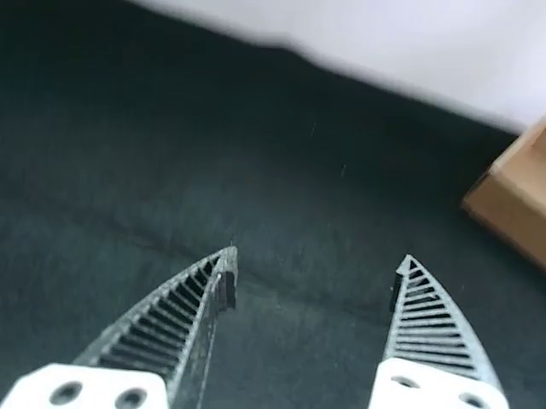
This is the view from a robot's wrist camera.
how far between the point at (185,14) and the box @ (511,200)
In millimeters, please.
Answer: 358 mm
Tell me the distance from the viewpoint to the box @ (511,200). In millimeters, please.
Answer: 282 mm
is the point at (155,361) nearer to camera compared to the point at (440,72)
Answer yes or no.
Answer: Yes
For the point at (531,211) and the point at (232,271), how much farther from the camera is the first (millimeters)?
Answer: 153 mm
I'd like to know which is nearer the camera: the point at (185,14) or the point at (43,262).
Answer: The point at (43,262)
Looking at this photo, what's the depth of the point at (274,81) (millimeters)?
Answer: 371 mm
